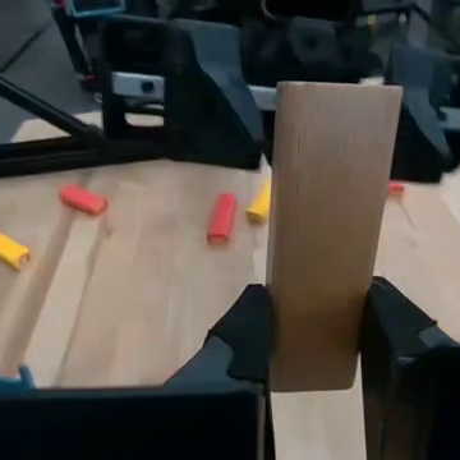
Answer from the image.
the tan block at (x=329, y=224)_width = 2.4 cm
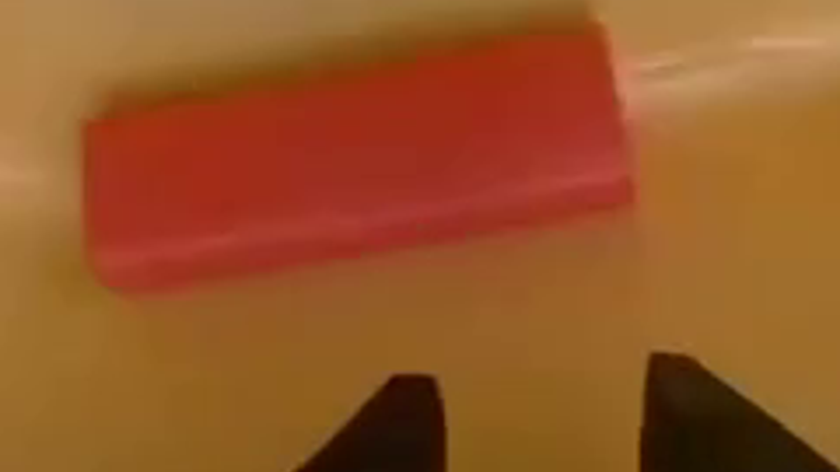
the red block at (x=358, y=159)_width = 2.9 cm
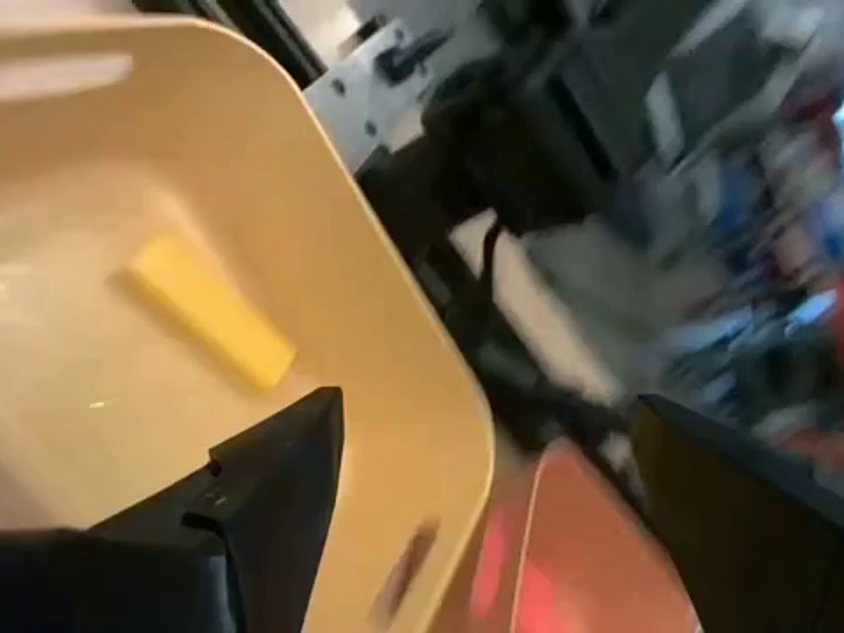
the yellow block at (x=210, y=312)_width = 2.5 cm
